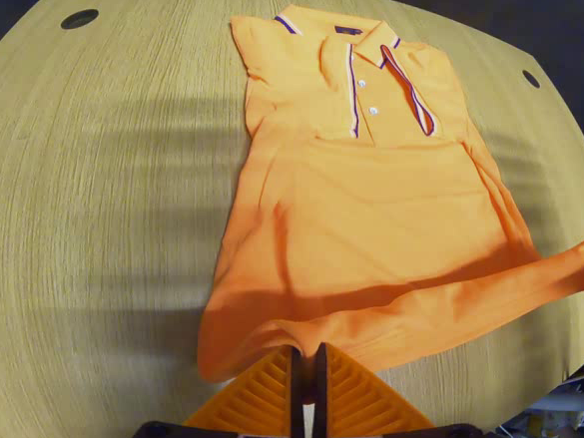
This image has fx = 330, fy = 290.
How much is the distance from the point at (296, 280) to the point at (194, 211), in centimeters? roughly 10.1 cm
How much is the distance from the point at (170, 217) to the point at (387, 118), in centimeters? roughly 24.7 cm
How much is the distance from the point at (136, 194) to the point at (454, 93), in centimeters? roughly 41.3 cm
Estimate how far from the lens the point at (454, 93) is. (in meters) The camera is 0.369 m from the point at (454, 93).
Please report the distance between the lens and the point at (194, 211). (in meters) Around 0.243 m.
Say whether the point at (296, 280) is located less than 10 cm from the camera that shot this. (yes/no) no
